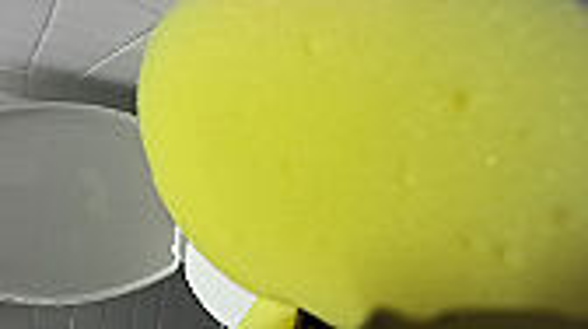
Which has the lower depth value, the spot at pixel [61, 295] or the spot at pixel [120, 190]?
The spot at pixel [61, 295]
What is the distance between the spot at pixel [99, 131] and the raised lid at [71, 201], measured point to point? In cm, please. A rough figure will do.
Approx. 15 cm
Is the gap between the camera and the raised lid at [71, 201] smaller than 20 cm? Yes or no?
No
Let me know the depth of the spot at pixel [131, 152]. In cm, please. A rough figure will do.
Approx. 67 cm
